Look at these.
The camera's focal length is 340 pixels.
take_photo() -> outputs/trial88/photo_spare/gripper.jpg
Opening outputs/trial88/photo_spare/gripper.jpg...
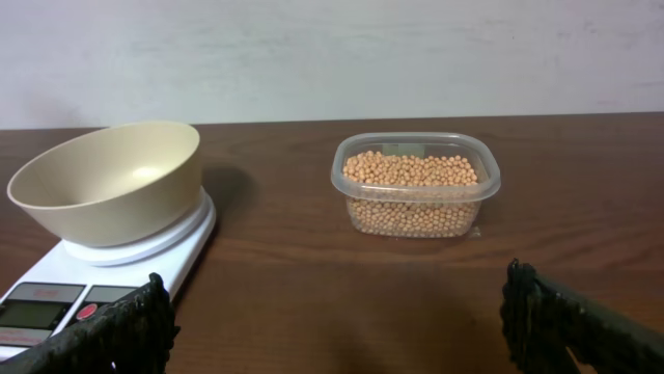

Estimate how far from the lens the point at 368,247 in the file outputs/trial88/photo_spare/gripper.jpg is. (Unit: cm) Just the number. 34
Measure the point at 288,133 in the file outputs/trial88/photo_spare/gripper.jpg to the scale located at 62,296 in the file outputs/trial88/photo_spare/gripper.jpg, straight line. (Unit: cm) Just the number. 39
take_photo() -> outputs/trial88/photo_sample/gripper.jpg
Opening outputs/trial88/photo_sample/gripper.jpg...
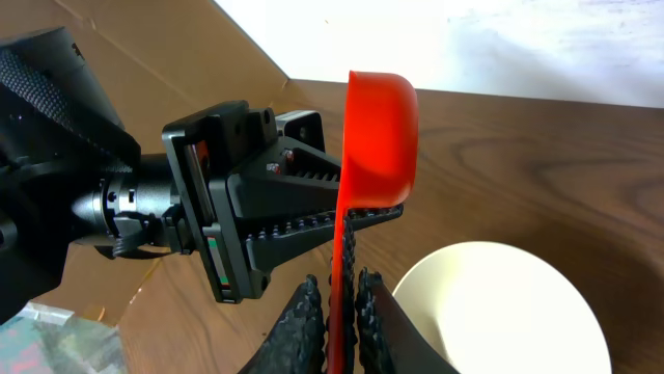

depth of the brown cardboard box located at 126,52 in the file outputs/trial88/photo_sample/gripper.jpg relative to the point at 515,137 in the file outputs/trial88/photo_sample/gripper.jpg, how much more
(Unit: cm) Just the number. 29
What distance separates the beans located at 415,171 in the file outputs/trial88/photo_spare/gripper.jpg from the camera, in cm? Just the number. 34
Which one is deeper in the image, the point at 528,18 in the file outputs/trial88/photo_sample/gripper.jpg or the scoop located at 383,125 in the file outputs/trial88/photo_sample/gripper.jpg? point at 528,18 in the file outputs/trial88/photo_sample/gripper.jpg
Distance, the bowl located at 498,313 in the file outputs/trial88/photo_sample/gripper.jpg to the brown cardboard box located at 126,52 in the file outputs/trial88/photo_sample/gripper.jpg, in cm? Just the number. 85
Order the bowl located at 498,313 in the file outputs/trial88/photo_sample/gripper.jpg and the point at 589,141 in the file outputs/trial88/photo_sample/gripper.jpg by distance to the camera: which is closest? bowl located at 498,313 in the file outputs/trial88/photo_sample/gripper.jpg
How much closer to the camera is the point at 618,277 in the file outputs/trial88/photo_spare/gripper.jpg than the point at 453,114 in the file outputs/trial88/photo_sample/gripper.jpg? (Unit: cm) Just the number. 24
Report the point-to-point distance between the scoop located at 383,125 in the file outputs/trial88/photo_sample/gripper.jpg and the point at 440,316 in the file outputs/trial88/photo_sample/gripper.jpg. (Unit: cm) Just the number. 30
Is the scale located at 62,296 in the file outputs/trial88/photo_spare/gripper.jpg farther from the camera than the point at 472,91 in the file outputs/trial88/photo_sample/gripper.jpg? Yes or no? no
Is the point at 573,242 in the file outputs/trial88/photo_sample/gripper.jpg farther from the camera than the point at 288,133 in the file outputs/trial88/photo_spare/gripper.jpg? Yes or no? no
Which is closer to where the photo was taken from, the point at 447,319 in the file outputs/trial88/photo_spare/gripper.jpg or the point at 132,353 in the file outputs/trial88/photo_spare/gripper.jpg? point at 132,353 in the file outputs/trial88/photo_spare/gripper.jpg
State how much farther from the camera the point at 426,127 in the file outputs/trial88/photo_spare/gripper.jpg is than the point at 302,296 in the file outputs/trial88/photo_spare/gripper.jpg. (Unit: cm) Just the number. 27
